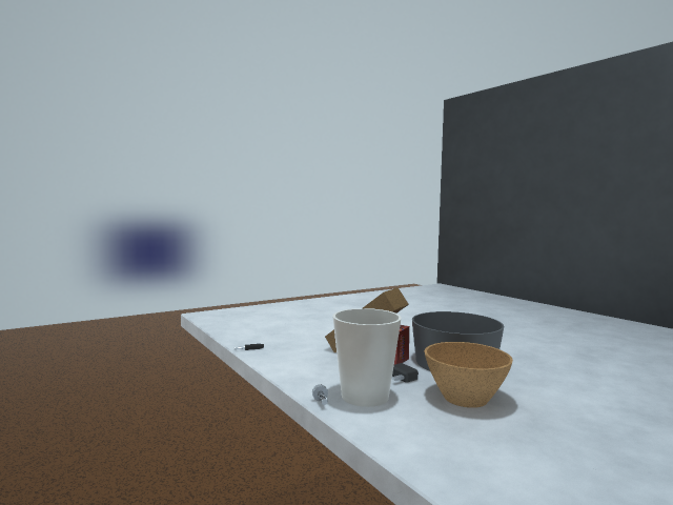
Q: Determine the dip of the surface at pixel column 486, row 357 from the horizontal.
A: 70 degrees.
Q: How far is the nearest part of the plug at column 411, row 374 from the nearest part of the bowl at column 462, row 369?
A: 36mm.
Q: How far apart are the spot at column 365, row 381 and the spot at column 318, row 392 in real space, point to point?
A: 62mm.
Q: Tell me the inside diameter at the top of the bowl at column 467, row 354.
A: 99mm.
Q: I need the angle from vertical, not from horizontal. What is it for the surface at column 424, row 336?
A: 7 degrees.
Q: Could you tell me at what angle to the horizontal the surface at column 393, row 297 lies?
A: 51 degrees.
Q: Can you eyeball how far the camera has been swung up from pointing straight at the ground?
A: 84 degrees.
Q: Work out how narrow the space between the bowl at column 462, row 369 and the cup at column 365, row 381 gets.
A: 37mm.
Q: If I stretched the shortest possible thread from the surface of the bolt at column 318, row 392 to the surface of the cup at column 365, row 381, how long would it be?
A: 17mm.
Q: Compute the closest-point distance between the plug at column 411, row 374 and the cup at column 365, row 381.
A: 25mm.
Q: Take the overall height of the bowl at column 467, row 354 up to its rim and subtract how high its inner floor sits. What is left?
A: 54mm.
